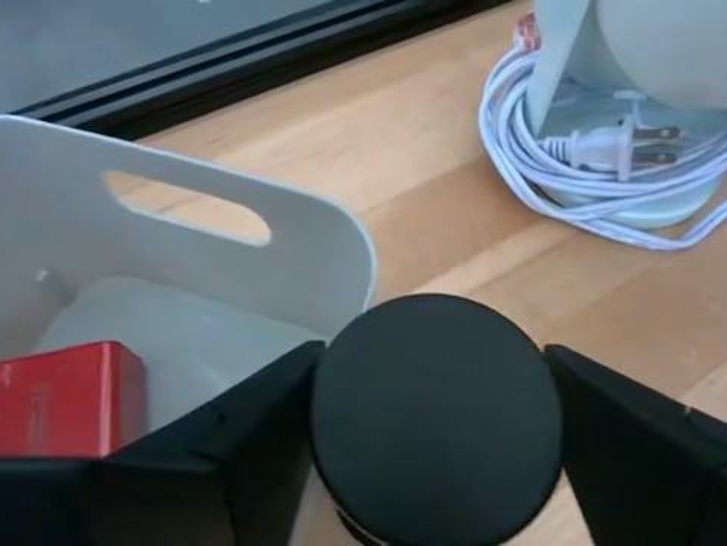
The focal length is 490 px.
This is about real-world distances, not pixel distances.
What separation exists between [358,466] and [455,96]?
0.779ft

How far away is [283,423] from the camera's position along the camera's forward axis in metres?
0.078

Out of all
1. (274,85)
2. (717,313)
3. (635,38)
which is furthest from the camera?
(274,85)

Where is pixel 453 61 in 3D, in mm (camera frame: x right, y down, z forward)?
(54, -125, 288)

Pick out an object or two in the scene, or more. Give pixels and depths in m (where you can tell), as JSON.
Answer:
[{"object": "red block", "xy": [53, 398], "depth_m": 0.159}, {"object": "white bin", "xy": [224, 228]}, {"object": "round black cap", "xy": [438, 408], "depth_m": 0.087}, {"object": "white appliance", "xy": [698, 55], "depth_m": 0.146}, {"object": "coiled white power cord", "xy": [609, 167]}]

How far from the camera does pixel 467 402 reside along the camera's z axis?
87 millimetres

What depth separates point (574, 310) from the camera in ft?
0.673

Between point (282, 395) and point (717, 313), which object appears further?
point (717, 313)

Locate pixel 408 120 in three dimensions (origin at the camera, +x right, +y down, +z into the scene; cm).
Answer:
(2.4, -8.2, 26.3)

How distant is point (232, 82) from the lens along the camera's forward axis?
0.264m

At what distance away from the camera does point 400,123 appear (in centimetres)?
26.2

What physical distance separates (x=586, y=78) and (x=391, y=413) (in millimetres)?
178

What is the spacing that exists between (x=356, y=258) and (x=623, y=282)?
0.465ft

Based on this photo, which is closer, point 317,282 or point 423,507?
point 423,507

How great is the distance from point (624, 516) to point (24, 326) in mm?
206

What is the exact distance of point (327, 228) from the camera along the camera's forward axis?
0.137m

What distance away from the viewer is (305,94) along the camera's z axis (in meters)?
0.274

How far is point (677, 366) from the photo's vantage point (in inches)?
7.56
